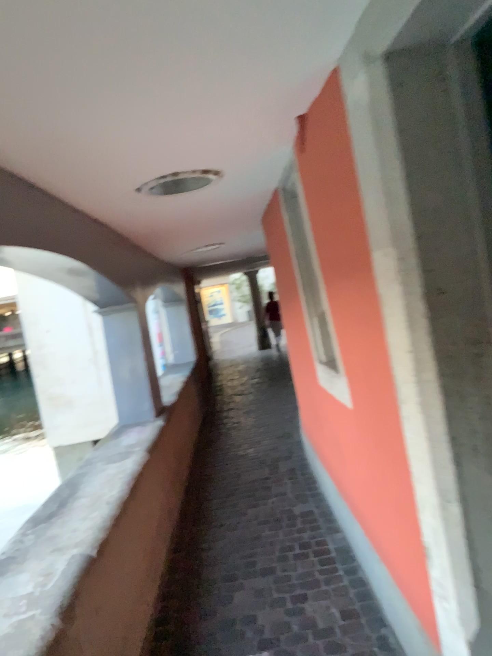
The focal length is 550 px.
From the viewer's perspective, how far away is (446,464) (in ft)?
4.60

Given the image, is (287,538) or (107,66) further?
(287,538)

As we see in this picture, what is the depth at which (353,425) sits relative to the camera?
2.26 metres

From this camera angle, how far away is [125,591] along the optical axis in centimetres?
224

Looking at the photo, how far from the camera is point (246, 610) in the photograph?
246cm

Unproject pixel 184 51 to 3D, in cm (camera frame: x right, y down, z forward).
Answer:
(-14, -60, 124)

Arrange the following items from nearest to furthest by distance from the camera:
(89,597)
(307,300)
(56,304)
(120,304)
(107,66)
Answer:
(107,66) < (89,597) < (307,300) < (56,304) < (120,304)

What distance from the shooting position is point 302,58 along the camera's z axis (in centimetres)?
143

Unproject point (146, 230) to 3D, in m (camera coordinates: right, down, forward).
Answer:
(-0.70, -0.64, 3.90)

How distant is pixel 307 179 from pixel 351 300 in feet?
1.51

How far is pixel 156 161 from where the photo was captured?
2.09 meters

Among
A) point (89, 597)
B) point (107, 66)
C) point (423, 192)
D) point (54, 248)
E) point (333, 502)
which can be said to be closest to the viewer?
point (107, 66)

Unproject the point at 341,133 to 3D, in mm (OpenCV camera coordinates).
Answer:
(270, -528, 1555)

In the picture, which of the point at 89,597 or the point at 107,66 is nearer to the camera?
the point at 107,66

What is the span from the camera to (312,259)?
2.83 m

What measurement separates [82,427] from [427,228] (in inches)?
125

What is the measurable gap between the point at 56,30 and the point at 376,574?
2094mm

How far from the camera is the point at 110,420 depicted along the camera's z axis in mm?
4094

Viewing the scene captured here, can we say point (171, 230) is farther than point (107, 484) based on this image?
Yes

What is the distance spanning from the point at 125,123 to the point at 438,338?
1.08m

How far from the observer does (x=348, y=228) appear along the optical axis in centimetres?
172

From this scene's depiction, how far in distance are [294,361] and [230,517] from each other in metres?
1.06

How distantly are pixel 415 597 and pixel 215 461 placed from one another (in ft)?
9.65
